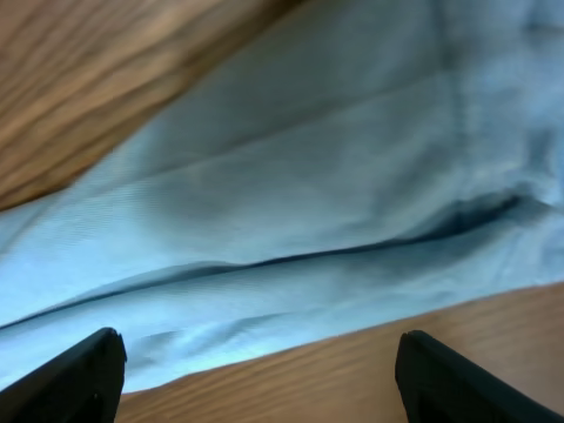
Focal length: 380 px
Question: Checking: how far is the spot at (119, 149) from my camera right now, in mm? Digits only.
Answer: 147

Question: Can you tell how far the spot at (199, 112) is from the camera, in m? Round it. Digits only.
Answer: 0.14

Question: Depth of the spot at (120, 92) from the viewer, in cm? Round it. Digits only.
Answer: 14

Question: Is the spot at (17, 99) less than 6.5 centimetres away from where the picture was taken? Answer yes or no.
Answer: No

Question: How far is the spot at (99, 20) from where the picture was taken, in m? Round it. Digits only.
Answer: 0.12

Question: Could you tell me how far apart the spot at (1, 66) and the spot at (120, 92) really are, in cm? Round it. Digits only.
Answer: 4

